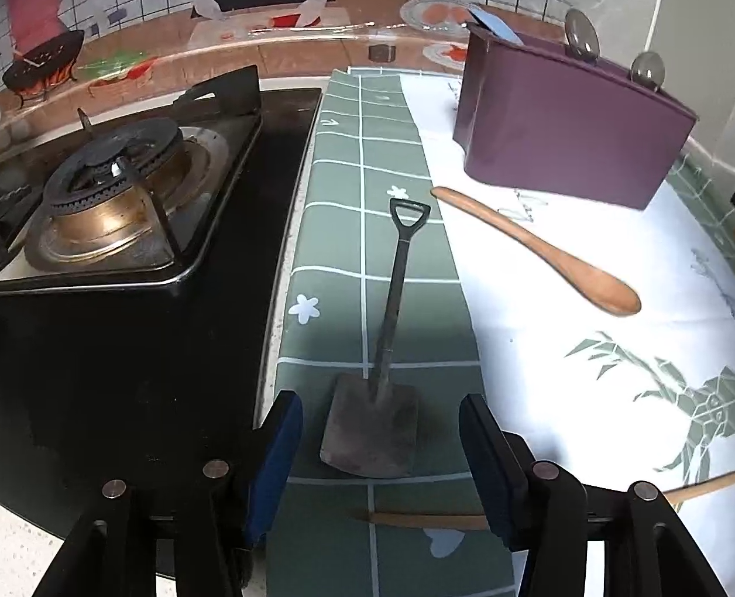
Find the distance between the spot at <546, 480> and the camera.
Answer:
68 mm
Depth of the spot at <331, 421> from the viewer?
Answer:
126 mm
So how far away from us is the spot at <133, 332> in this picture?
Answer:
145 mm
need distance the spot at <546, 480> to the spot at <601, 467>
Answer:
80 mm
How far into the scene is the spot at <502, 198>, counting from the camera?
Answer:
229 mm
Who's closer to the camera, the spot at <424, 515> or the spot at <110, 264>?
Answer:
the spot at <424, 515>
